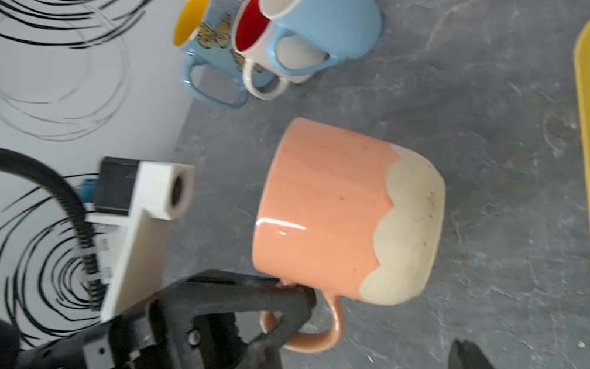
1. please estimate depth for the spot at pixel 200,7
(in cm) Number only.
48.2
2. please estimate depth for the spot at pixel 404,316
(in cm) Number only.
29.4
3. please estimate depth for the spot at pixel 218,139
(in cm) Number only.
59.3
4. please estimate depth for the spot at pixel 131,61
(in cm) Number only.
70.7
